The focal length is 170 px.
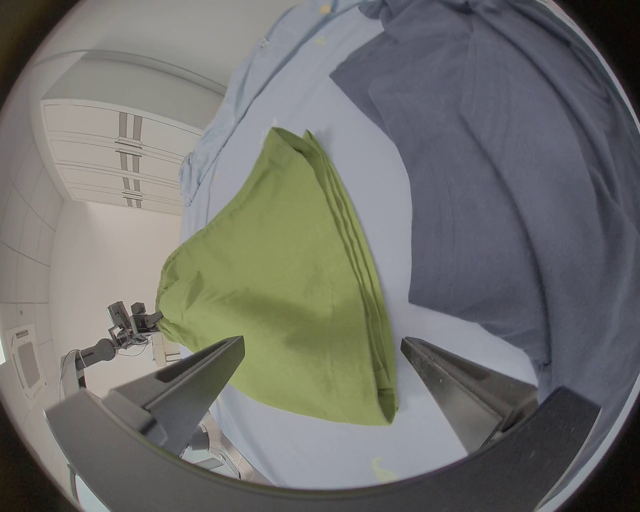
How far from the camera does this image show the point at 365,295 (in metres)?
0.11

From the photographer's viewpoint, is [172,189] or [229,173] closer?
[229,173]

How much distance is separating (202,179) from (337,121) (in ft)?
2.41

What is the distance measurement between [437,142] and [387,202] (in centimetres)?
5.1

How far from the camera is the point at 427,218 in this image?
0.09 meters

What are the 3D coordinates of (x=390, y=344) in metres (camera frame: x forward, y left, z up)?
(0.097, -0.045, -0.055)

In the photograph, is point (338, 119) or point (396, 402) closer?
point (396, 402)

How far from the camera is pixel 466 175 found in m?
0.07

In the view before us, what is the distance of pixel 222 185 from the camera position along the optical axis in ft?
1.24

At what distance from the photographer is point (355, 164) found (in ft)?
0.43

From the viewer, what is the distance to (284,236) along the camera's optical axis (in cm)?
16.6

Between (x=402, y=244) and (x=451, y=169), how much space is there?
0.05m

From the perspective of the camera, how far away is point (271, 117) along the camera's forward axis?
255 mm

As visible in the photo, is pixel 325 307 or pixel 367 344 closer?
pixel 367 344

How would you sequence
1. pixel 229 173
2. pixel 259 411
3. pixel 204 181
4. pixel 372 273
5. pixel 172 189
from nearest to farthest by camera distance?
pixel 372 273
pixel 259 411
pixel 229 173
pixel 204 181
pixel 172 189

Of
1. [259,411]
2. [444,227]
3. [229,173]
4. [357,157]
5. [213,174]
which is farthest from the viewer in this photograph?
[213,174]

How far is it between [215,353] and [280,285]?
95 millimetres

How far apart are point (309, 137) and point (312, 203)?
80 millimetres

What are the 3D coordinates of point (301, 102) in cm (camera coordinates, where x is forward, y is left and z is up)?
(19.8, 2.5, 22.2)

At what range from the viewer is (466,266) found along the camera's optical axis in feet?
0.23

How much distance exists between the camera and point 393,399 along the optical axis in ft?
0.28

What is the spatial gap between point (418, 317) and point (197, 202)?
82.8 centimetres

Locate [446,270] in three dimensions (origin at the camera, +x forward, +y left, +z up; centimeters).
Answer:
(7.9, -6.8, -0.7)
